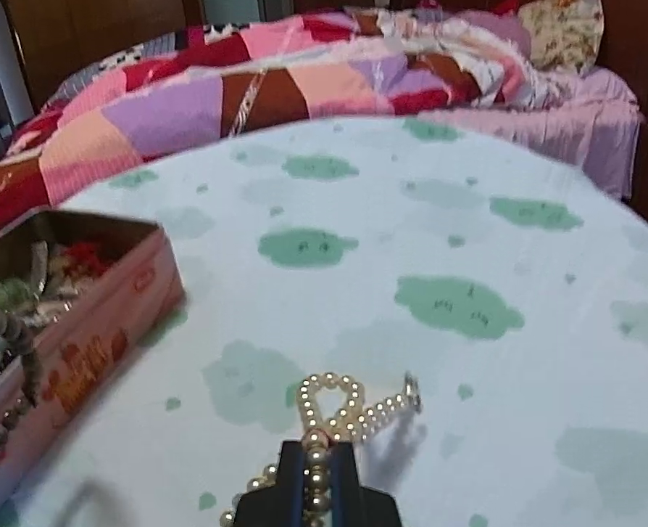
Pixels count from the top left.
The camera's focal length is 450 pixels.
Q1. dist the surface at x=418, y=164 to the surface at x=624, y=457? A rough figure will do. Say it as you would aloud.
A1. Two hundred eighty-seven millimetres.

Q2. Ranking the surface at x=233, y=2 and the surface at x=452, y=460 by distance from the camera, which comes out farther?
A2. The surface at x=233, y=2.

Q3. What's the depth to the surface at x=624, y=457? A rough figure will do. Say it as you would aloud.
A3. One hundred forty-one millimetres.

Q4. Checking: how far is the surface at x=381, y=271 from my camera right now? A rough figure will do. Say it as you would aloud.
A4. Two hundred sixty-one millimetres.

